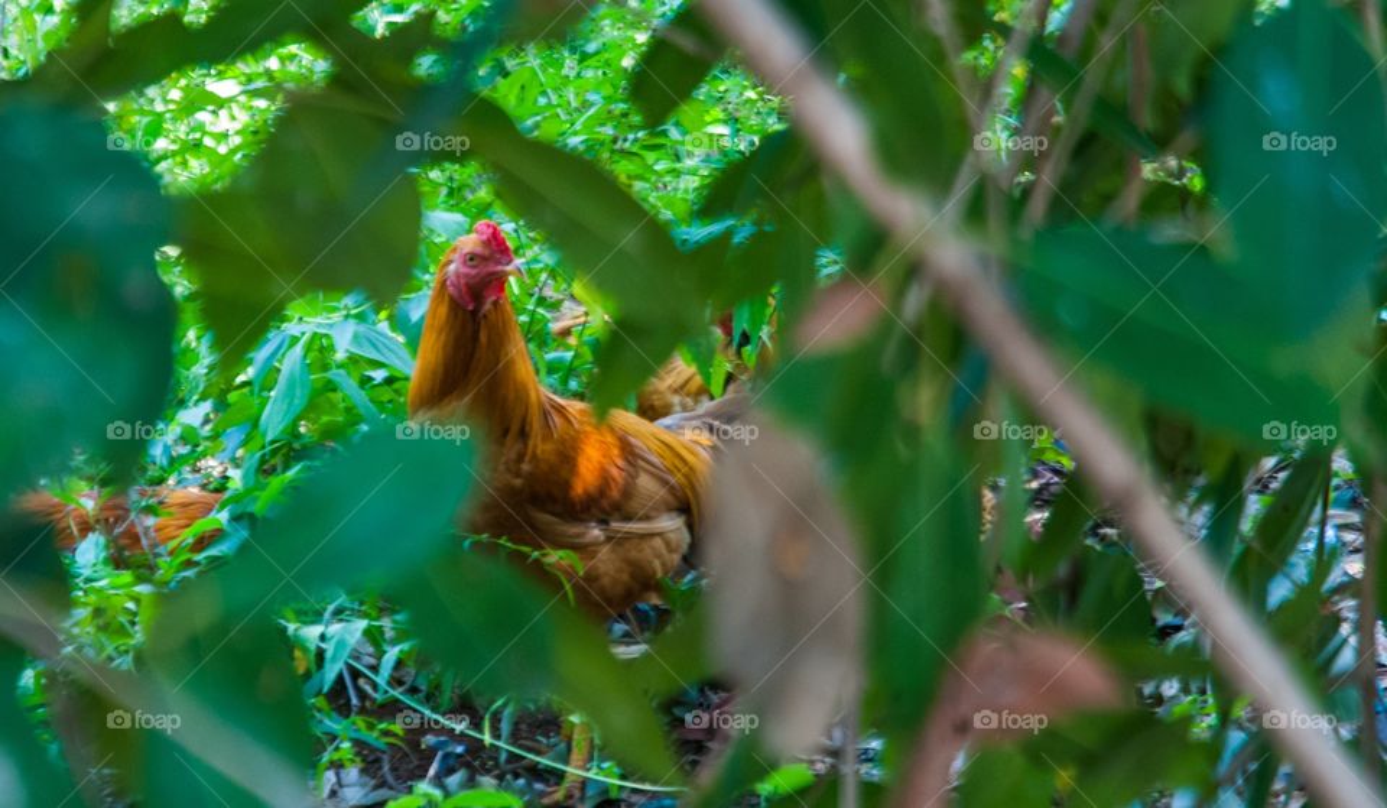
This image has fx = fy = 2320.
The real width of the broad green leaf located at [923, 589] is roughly 4 centimetres.
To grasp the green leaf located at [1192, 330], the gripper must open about 5 centimetres.
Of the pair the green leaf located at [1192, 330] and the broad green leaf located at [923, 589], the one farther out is the broad green leaf.
